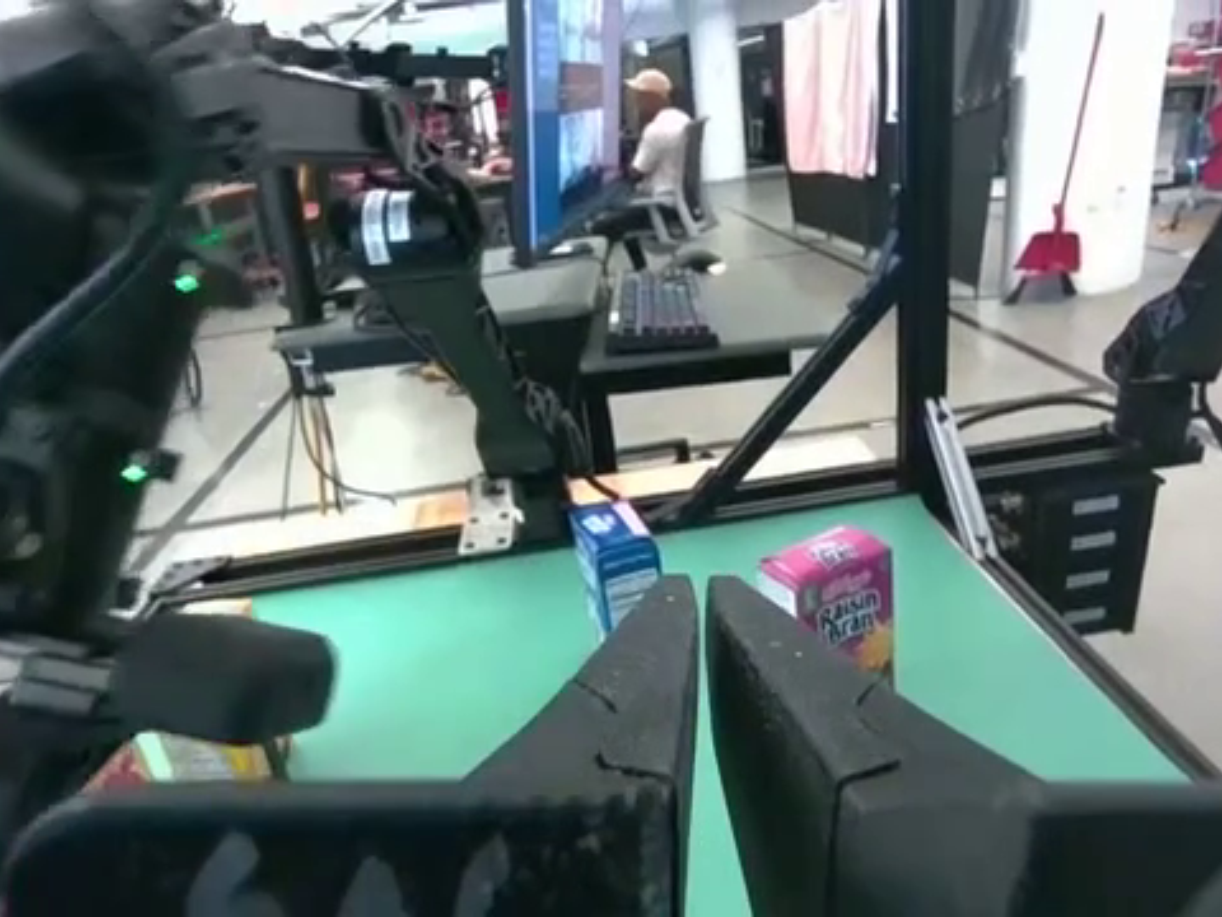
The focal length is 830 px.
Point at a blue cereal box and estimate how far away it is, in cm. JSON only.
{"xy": [614, 548], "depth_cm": 53.9}
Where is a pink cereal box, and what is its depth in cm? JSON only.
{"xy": [826, 576], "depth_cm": 48.1}
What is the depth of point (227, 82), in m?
0.265
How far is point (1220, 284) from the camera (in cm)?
68.0
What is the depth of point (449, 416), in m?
3.700
